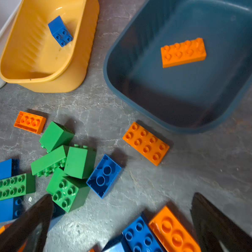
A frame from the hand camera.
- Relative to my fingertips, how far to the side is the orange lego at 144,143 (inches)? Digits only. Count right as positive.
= +1.5
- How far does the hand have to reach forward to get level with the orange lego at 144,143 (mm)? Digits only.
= 111
